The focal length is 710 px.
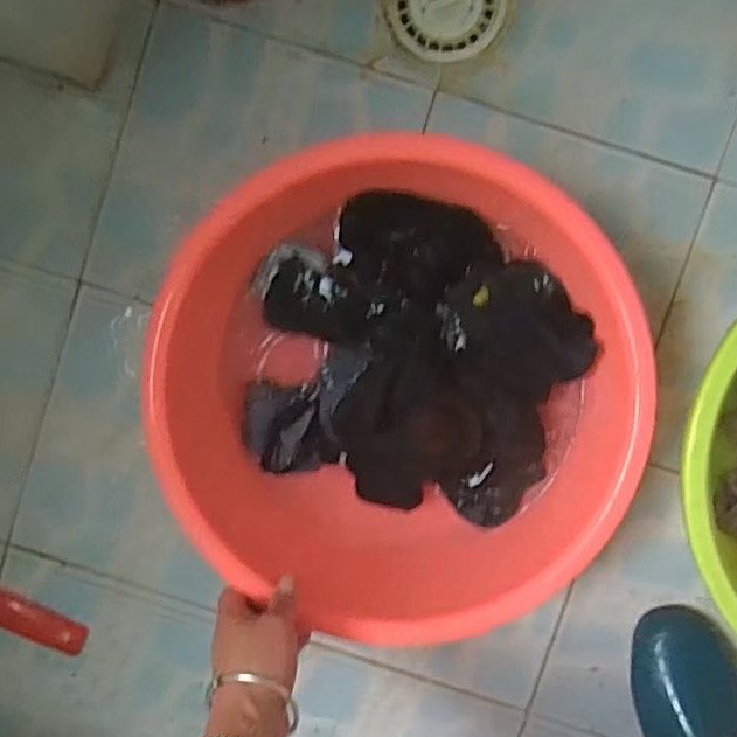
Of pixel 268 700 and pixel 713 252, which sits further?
pixel 713 252

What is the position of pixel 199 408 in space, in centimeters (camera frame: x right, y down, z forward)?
(-13.1, 3.1, 55.0)

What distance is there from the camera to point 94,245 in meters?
0.633

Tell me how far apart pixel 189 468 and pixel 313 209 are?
218mm

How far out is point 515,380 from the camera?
53.0cm

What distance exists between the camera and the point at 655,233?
594 mm

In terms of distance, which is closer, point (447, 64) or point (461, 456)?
point (461, 456)

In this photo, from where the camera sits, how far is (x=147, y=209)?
24.78 inches

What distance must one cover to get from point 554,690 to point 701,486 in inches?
10.38

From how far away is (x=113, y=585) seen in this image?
2.127ft

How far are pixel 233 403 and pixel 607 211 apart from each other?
35.6 cm

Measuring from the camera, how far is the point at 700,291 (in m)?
0.591

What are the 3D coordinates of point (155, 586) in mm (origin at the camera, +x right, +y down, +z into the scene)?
(-196, 201, 653)

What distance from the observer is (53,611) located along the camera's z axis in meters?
0.646

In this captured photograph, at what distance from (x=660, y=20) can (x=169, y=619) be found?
671 mm

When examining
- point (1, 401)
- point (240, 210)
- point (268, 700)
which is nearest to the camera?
point (268, 700)

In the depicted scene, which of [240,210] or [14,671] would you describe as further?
[14,671]

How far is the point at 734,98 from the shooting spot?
1.925 feet

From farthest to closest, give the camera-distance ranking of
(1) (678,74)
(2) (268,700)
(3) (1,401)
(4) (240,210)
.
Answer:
(3) (1,401)
(1) (678,74)
(4) (240,210)
(2) (268,700)

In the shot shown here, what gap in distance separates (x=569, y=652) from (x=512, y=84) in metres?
0.498

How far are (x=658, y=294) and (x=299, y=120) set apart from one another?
0.344m

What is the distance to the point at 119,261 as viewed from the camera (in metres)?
0.635

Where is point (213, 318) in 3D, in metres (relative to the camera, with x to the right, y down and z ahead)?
(-0.119, -0.038, 0.547)
